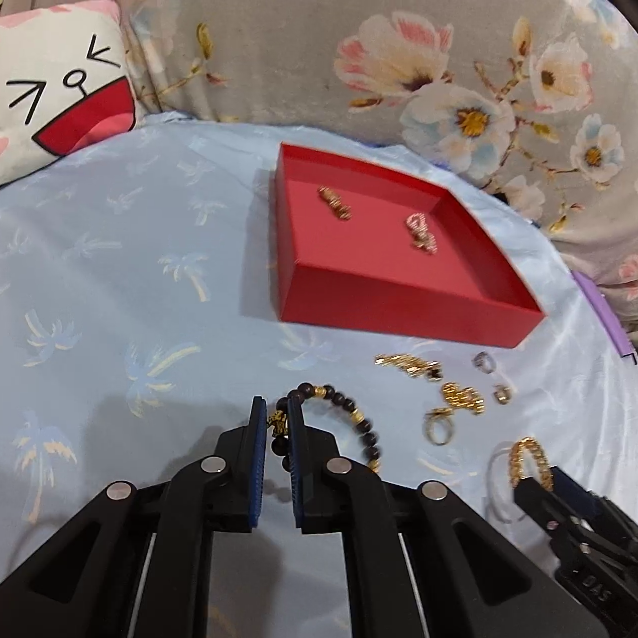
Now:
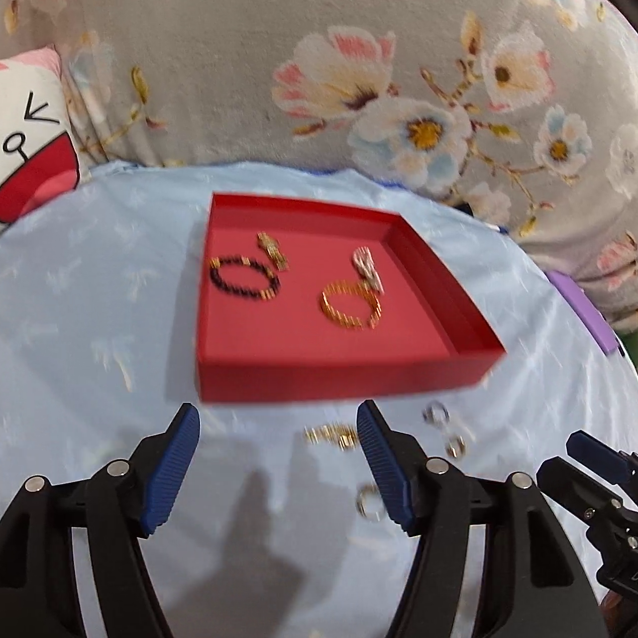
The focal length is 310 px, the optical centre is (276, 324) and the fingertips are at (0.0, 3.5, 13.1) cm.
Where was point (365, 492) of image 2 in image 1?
[434, 417]
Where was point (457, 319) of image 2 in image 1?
[500, 284]
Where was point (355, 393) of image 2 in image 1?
[417, 330]
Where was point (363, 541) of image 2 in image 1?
[433, 465]
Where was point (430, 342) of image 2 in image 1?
[481, 297]
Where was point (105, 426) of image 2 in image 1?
[176, 333]
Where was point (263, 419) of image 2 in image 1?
[338, 341]
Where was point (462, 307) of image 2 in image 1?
[505, 273]
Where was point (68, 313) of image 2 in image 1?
[131, 232]
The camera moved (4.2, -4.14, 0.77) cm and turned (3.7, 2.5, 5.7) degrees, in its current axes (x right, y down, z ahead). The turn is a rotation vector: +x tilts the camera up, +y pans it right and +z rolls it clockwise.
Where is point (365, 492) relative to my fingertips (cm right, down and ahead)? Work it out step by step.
Same point in image 1: (434, 417)
Lens distortion: too large to triangulate
Depth by eye ≈ 16.4 cm
Right of the camera ≈ 5.5 cm
Down from the camera ≈ 10.3 cm
Offset = (right, down, depth) − fingertips = (5.5, 10.3, 16.4) − (0.0, 3.5, 13.1) = (5.5, 6.8, 3.3) cm
Would closing now pinch that exact spot? no
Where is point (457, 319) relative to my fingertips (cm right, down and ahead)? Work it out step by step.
Same point in image 1: (500, 284)
Lens distortion: too large to triangulate
Depth by eye ≈ 26.6 cm
Right of the camera ≈ 17.8 cm
Down from the camera ≈ -0.5 cm
Offset = (right, down, depth) − fingertips = (17.8, -0.5, 26.6) − (0.0, 3.5, 13.1) = (17.8, -4.0, 13.5) cm
Would closing now pinch that exact spot? no
